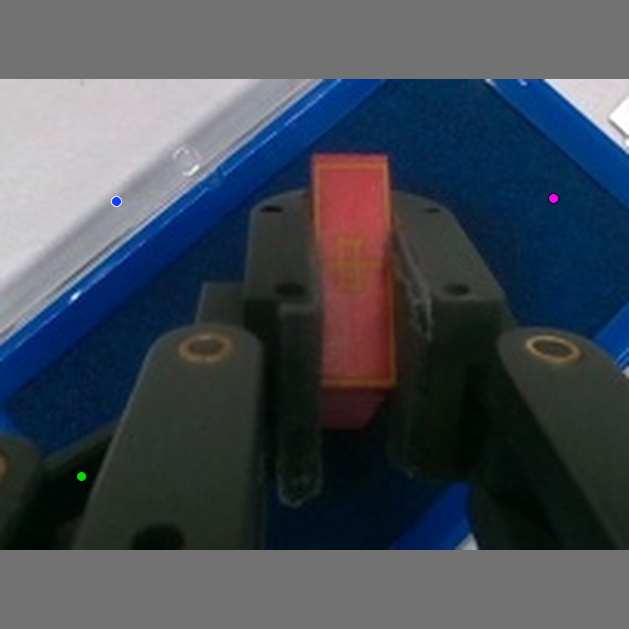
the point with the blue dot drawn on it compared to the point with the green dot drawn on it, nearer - The point with the green dot drawn on it.
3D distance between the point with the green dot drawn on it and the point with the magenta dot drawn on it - 10.5 cm.
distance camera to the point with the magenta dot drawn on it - 13.6 cm.
